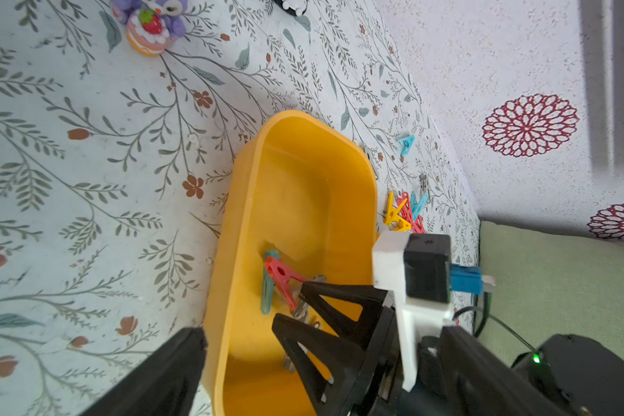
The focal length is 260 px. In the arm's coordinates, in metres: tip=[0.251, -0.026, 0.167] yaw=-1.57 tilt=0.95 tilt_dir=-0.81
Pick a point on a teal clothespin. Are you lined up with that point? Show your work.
Teal clothespin: pixel (267, 291)
Where the gripper would land if lowered straight down: (181, 279)
Offset right in the image ~ 0.073 m
Offset up in the image ~ -0.018 m
Image right, in the arm's axes = (cos(yaw), sin(yaw)) = (cos(-1.57), sin(-1.57)) = (0.001, -1.000)
Image up, in the arm's axes = (-sin(yaw), cos(yaw)) = (1.000, 0.001)
Move = offset right * image right + offset up * image up = 0.073 * (0.001, -1.000) + (-0.018) * (1.000, 0.001) = (-0.018, -0.073) m
New position = tip + move = (0.251, -0.026) + (-0.018, -0.073) = (0.233, -0.099) m
Length of the move = sqrt((-0.018)**2 + (-0.073)**2) = 0.075 m
Lined up (within 0.02 m)? 0.075 >= 0.02, so no
